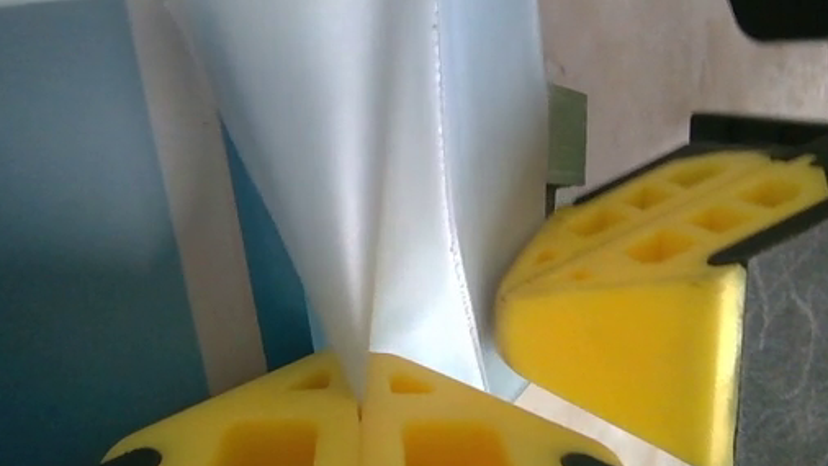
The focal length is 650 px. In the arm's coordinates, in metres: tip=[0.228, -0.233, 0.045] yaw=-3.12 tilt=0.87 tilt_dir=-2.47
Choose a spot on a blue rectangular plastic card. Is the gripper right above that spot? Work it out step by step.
Blue rectangular plastic card: at (7, 275)
Where the gripper would land: (233, 337)
Gap right in the picture ≈ -0.047 m
Gap up in the picture ≈ 0.021 m
Picture right, in the arm's axes = (cos(yaw), sin(yaw)) = (cos(-3.12), sin(-3.12)) = (-1.000, -0.022)
Picture up, in the arm's axes = (-sin(yaw), cos(yaw)) = (0.022, -1.000)
Move = gap right * picture right + gap up * picture up = -0.047 * (-1.000, -0.022) + 0.021 * (0.022, -1.000) = (0.047, -0.020) m
New position = tip + move = (0.228, -0.233) + (0.047, -0.020) = (0.275, -0.253) m
Length of the move = sqrt(0.047^2 + (-0.020)^2) = 0.051 m
Lined up (within 0.02 m)? 0.051 >= 0.02, so no
